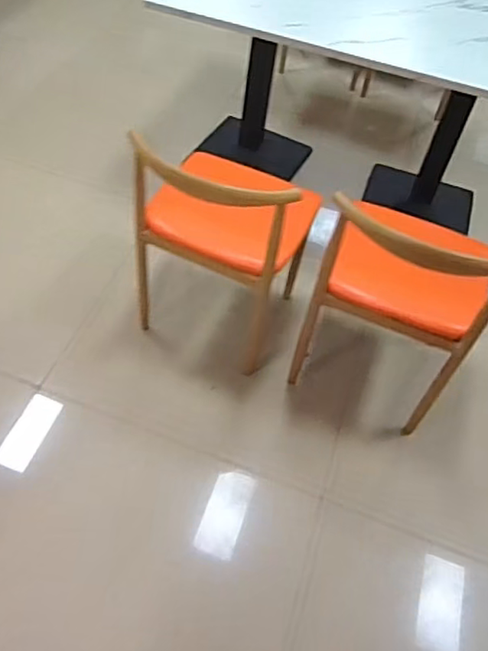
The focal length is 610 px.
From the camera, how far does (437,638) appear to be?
171.6cm

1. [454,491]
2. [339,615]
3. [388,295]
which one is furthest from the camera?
[388,295]

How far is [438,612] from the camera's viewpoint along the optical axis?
5.730ft

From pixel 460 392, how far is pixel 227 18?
1.372 meters

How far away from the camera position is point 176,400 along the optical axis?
2.039 metres

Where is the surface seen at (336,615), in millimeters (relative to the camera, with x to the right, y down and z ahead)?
(238, 739, 1719)

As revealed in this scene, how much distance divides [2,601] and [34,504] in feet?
0.812

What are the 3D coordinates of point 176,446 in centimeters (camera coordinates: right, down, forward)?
(-22.3, 37.9, 204.6)

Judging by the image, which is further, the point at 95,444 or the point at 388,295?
the point at 388,295

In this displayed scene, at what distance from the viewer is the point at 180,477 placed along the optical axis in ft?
6.692

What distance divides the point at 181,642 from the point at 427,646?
63.6cm

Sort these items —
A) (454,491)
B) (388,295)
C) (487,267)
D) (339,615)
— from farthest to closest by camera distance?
1. (388,295)
2. (454,491)
3. (339,615)
4. (487,267)

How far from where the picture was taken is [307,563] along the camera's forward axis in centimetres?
174.1

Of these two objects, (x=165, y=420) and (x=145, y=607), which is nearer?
(x=145, y=607)

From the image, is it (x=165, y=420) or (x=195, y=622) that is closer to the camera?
(x=195, y=622)

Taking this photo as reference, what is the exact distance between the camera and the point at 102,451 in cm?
200.2

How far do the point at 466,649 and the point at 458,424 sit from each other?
0.582 metres

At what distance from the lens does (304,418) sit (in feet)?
6.505

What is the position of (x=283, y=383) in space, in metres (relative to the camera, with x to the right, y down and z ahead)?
(0.122, 0.173, 1.995)

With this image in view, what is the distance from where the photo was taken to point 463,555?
1.819 m

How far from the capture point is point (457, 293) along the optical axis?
7.911 feet

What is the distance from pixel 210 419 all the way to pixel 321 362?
40.9 cm

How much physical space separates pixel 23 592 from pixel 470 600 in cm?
116.8
